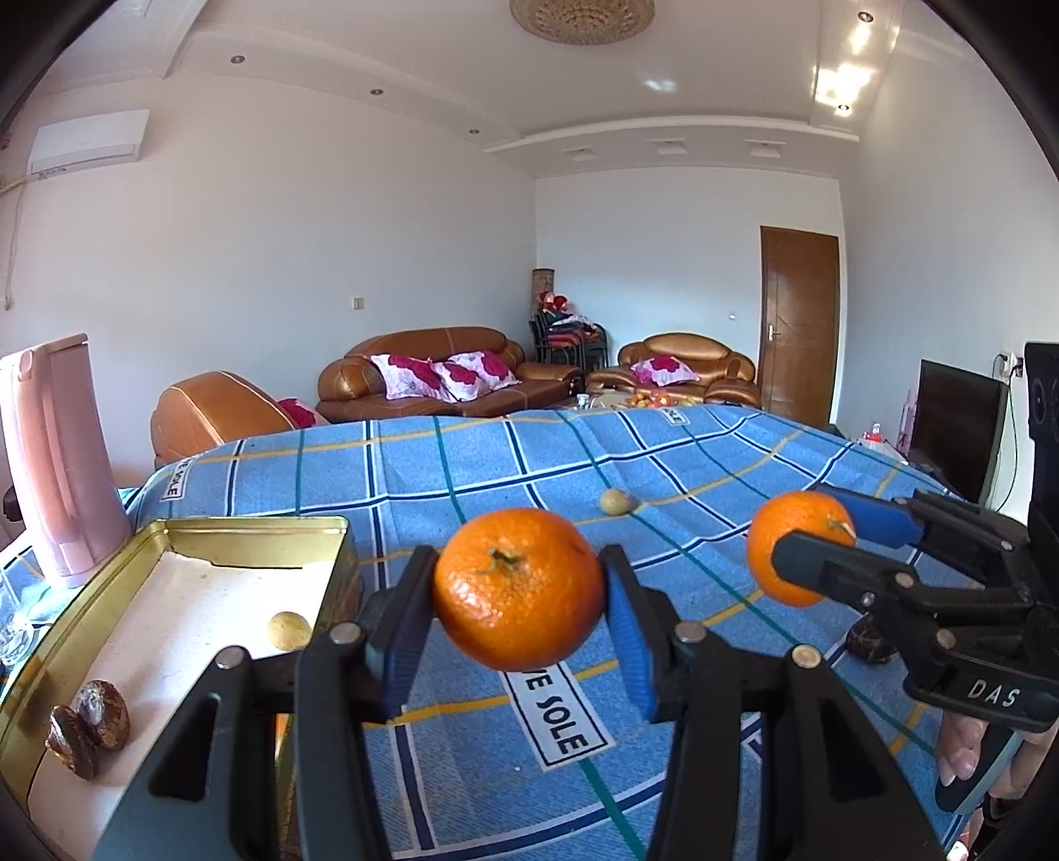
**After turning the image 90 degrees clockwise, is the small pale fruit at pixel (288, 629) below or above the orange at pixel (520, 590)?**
Above.

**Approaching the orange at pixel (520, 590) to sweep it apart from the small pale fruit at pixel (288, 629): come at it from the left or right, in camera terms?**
Left.

